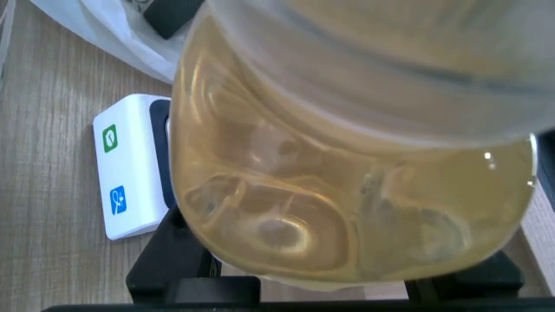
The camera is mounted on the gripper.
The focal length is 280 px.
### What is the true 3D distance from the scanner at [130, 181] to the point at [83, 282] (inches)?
The distance separating the scanner at [130, 181] and the point at [83, 282] is roughly 2.7 inches.

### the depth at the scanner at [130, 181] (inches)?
The estimated depth of the scanner at [130, 181] from the camera is 7.2 inches.

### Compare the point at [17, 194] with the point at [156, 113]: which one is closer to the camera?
In the depth comparison of the point at [17, 194] and the point at [156, 113], the closer one is the point at [17, 194].

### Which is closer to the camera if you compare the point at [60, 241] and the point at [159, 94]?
From the camera's viewpoint, the closer of the point at [60, 241] and the point at [159, 94] is the point at [60, 241].

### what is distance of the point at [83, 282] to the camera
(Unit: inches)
The point at [83, 282] has a depth from the camera of 7.0 inches.

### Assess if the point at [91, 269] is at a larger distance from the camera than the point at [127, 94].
no

